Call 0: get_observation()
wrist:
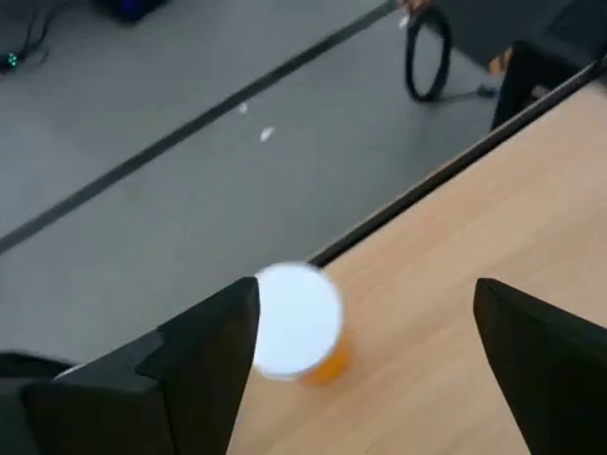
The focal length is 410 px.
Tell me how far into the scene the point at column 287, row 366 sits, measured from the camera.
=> About 0.15 m
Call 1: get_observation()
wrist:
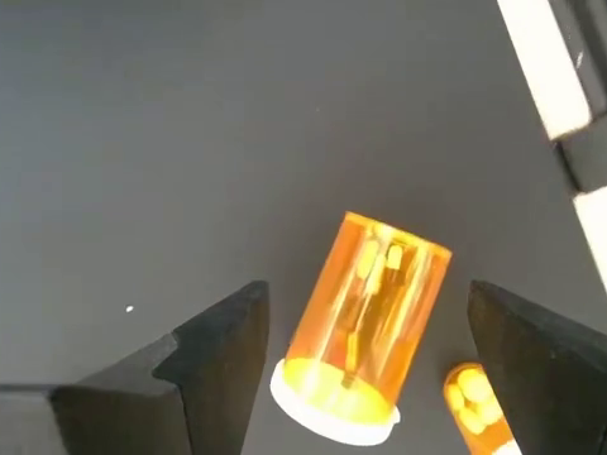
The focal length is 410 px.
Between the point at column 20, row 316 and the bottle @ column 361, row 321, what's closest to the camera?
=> The bottle @ column 361, row 321
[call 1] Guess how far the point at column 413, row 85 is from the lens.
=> About 0.16 m
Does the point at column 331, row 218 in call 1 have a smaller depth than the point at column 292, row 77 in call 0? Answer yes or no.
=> Yes
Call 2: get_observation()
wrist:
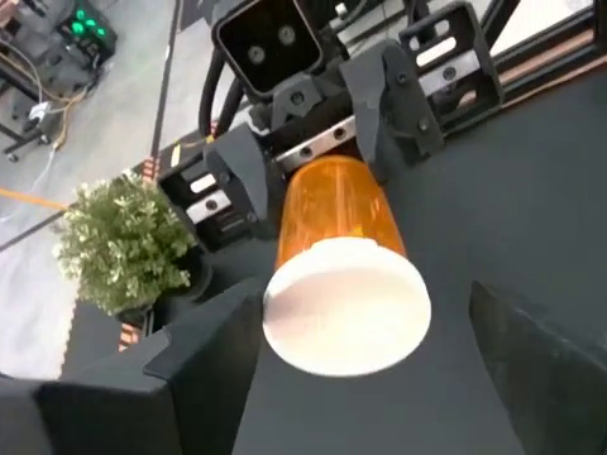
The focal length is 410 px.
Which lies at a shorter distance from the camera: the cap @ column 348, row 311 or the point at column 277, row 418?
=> The cap @ column 348, row 311
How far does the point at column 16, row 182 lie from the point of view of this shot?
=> About 4.02 m
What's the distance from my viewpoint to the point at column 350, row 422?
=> About 0.42 m
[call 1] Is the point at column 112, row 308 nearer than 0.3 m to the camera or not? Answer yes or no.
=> Yes
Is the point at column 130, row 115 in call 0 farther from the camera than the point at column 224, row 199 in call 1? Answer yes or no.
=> Yes
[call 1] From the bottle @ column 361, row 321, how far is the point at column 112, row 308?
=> About 0.11 m
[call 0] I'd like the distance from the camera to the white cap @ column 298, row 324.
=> About 0.16 m
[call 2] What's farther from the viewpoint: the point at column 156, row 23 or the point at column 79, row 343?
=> The point at column 156, row 23
